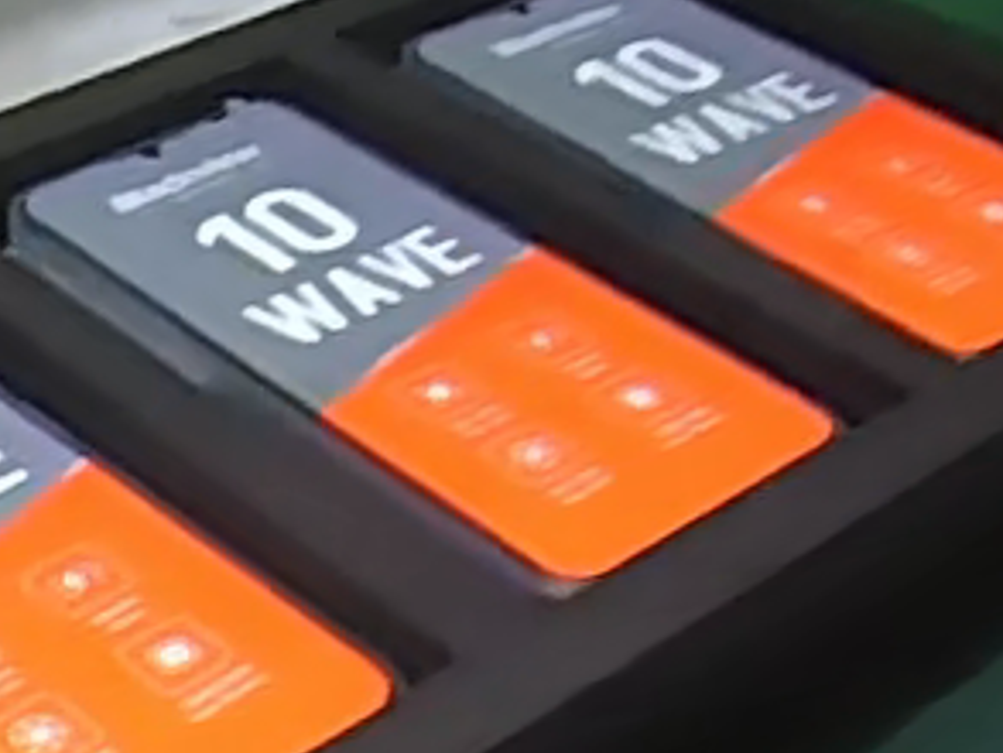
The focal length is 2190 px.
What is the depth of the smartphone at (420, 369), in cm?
43.9
